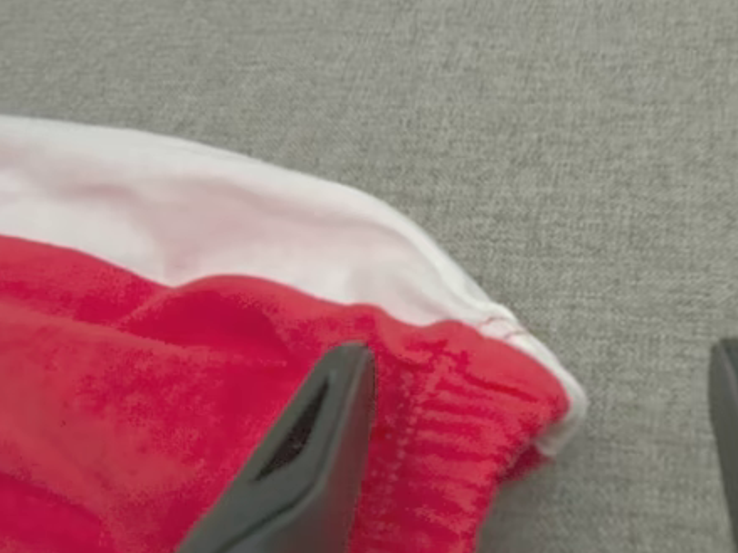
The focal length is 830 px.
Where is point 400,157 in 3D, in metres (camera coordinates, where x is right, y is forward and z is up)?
(0.007, 0.172, 0.024)

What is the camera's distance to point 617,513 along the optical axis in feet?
0.38

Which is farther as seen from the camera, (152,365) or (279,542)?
(152,365)

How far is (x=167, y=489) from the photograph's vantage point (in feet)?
0.37

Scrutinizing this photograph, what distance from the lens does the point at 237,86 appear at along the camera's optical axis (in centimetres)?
20.3

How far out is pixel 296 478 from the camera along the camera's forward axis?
8.4 cm

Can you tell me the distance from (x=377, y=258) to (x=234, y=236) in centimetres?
2.7

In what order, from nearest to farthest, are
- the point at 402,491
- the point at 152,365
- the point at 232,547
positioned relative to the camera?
the point at 232,547 < the point at 402,491 < the point at 152,365

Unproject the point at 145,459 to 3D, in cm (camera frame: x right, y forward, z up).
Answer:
(-2.9, 11.5, -2.4)

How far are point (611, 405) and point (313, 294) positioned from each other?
0.161 ft

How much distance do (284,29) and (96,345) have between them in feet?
0.37

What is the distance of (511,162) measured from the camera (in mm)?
162

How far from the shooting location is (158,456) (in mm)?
115

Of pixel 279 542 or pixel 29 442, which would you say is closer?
pixel 279 542

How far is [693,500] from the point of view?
0.11 meters

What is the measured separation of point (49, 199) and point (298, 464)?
0.308 feet

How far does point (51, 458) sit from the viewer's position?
11.7 cm

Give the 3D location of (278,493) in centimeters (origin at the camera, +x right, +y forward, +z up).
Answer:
(-0.9, 8.2, -2.1)

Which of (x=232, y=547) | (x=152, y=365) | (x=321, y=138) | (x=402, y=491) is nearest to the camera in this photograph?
(x=232, y=547)

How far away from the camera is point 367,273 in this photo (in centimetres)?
12.9

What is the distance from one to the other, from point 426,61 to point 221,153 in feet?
0.20

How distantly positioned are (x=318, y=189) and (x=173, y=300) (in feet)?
0.09

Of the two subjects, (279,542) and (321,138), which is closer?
(279,542)
